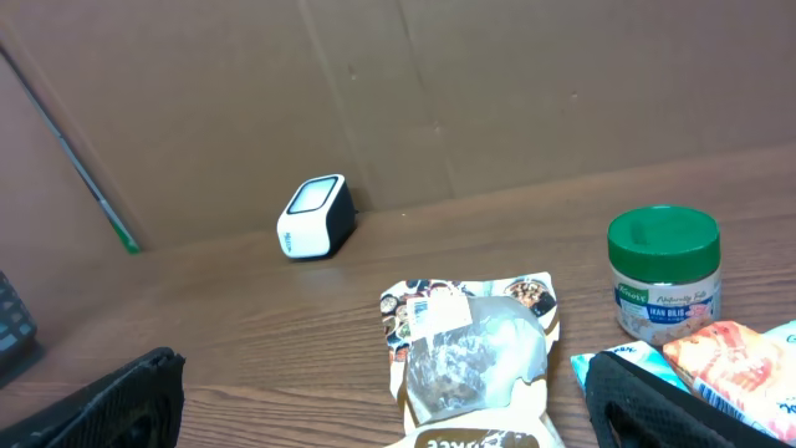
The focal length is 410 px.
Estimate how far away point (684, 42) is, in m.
0.459
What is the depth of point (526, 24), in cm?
49.8
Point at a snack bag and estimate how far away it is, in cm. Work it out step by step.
Position in the image: (468, 341)
Edges: (390, 368), (547, 360)
Span in pixels = √((547 - 390)² + (368 - 360)²) = 157 px
True span ≈ 11.5 cm
Distance = focal length × true span / span in pixels = 410 × 11.5 / 157 = 30.0 cm
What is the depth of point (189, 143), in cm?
78.0
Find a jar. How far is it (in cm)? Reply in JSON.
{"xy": [664, 248], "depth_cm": 25.9}
